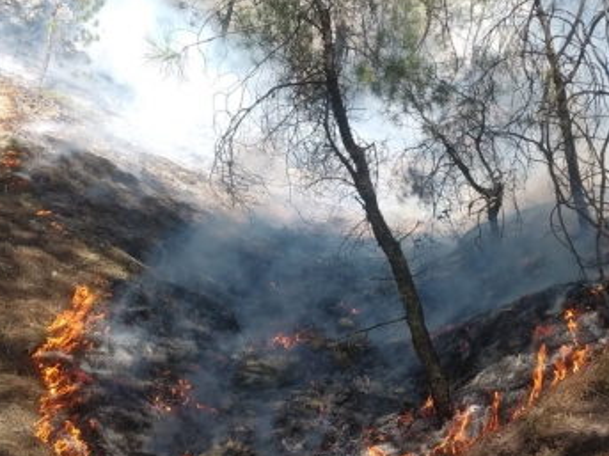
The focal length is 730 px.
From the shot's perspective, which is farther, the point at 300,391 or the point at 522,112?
the point at 300,391

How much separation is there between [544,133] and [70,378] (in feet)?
29.2

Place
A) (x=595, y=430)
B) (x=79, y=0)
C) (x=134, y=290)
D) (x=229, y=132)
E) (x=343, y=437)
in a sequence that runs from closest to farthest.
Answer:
1. (x=595, y=430)
2. (x=229, y=132)
3. (x=343, y=437)
4. (x=134, y=290)
5. (x=79, y=0)

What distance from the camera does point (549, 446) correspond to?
270 inches

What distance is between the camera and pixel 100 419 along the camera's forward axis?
9911mm

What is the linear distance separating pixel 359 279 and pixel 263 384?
5.42 m

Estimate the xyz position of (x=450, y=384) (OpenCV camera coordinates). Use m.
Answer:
(2.13, 2.28, 10.55)

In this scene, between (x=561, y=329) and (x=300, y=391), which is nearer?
(x=561, y=329)

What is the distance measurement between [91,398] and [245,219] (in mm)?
9846

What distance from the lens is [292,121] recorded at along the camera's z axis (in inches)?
376

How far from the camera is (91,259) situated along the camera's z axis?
13.4 metres

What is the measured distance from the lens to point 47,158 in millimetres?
16079

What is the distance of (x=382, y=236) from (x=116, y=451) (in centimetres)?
434

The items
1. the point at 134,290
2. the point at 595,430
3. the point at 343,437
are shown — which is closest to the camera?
the point at 595,430

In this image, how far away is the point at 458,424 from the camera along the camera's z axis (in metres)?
8.68

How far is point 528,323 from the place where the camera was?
10084 millimetres

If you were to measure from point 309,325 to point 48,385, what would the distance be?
5656mm

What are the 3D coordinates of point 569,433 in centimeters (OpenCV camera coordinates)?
(253, 197, 682)

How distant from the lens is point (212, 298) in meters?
14.4

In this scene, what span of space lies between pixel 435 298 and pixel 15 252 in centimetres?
789

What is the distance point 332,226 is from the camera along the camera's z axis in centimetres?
2186

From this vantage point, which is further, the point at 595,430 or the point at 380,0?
the point at 380,0

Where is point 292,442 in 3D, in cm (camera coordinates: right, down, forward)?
(-15, 300, 1037)
